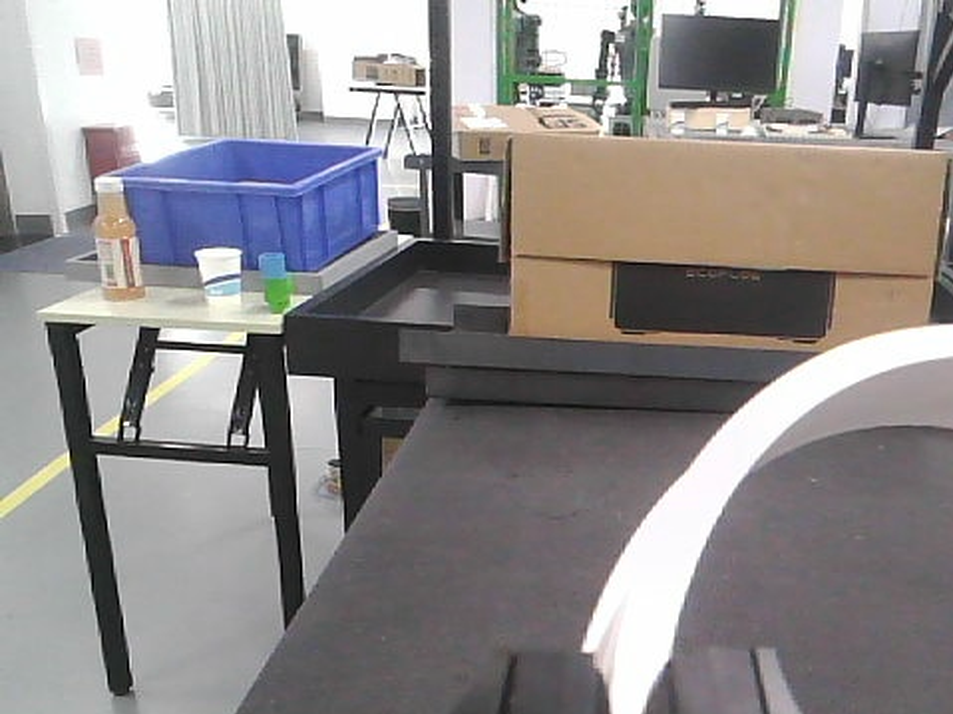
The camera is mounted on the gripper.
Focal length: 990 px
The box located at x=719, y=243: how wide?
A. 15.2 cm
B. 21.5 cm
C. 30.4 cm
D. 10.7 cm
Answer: B.
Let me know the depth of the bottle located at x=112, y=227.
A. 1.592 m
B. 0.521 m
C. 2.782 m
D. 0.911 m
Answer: A.
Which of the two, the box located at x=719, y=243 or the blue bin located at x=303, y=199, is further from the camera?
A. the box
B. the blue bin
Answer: B.
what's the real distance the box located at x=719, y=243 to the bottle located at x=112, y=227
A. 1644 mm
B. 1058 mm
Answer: B.
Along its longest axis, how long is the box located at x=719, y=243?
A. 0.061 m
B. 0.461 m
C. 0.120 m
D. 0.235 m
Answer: B.
